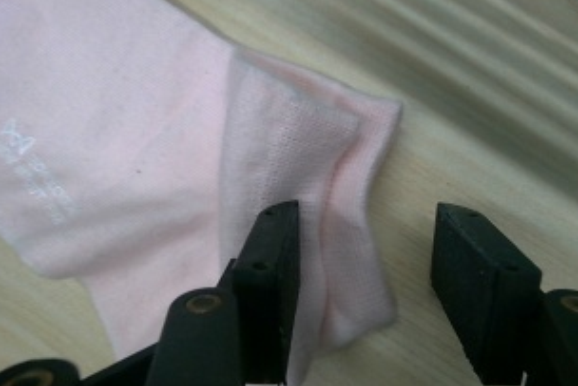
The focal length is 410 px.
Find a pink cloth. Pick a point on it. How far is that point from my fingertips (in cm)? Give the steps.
Where the fingertips would meet: pixel (364, 234), depth ≈ 11.2 cm
Pink cloth: pixel (126, 132), depth ≈ 12.6 cm
Forward = object depth - fingertip depth = 12.6 - 11.2 = 1.4 cm
Right of the fingertips ≈ -7.2 cm
Down from the fingertips ≈ -3.0 cm
Straight-line distance = sqrt(forward^2 + right^2 + down^2) = sqrt(1.4^2 + (-7.2)^2 + (-3.0)^2) = 7.9 cm
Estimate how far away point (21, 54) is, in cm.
12.9
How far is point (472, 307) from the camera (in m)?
0.077
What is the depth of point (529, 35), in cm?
11.1
